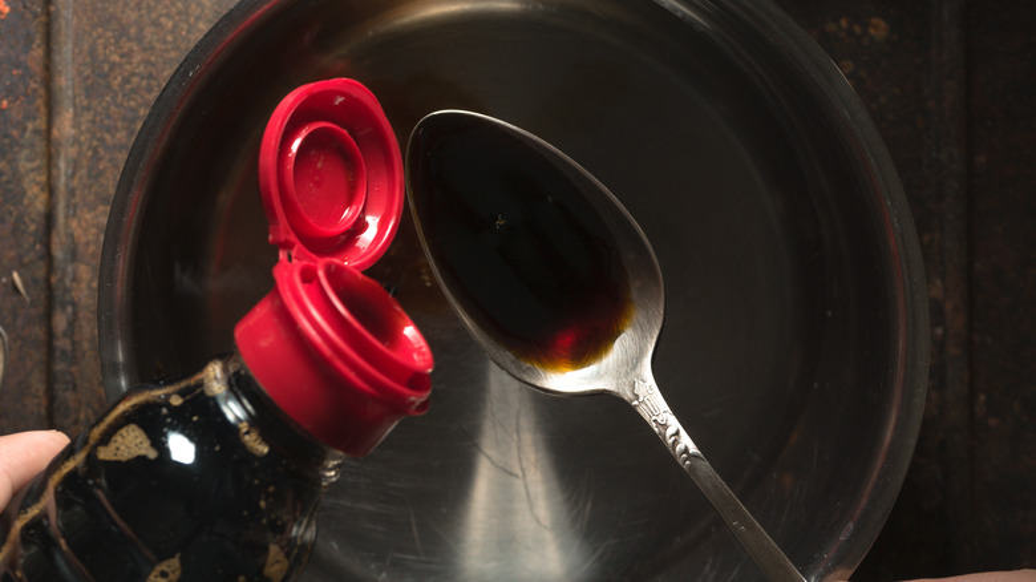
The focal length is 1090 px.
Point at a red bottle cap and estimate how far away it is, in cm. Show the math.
Position in the image: (322, 275)
Edge pixels: (322, 81), (348, 453)
Apparent size = sqrt((348 - 322)**2 + (453 - 81)**2) = 373 px
Actual size ~ 6.9 cm
Distance = focal length * actual size / apparent size = 1090 * 6.9 / 373 = 20.2 cm
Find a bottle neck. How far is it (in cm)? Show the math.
Position in the image: (274, 424)
Edge pixels: (222, 362), (335, 480)
Apparent size = sqrt((335 - 222)**2 + (480 - 362)**2) = 163 px
Actual size ~ 2.9 cm
Distance = focal length * actual size / apparent size = 1090 * 2.9 / 163 = 19.4 cm
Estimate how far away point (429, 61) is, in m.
0.274
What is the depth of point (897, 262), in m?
0.247
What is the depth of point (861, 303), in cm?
26.6
